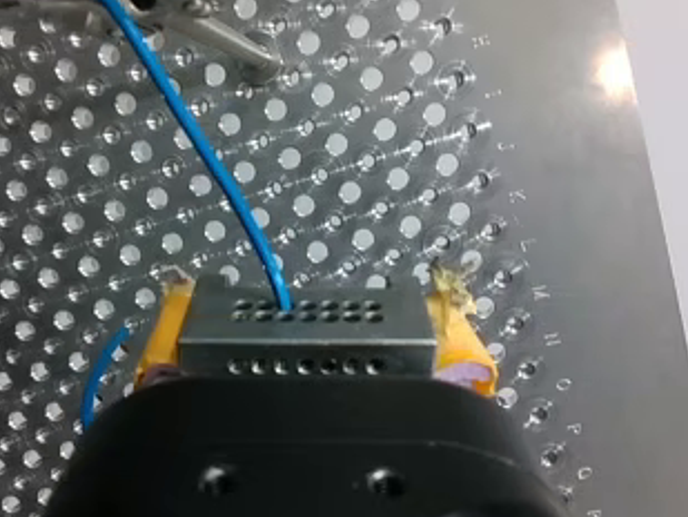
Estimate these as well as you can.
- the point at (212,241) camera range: 29 cm
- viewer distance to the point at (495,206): 29 cm
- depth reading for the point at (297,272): 30 cm
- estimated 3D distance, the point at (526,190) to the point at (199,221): 14 cm
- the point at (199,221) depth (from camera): 29 cm
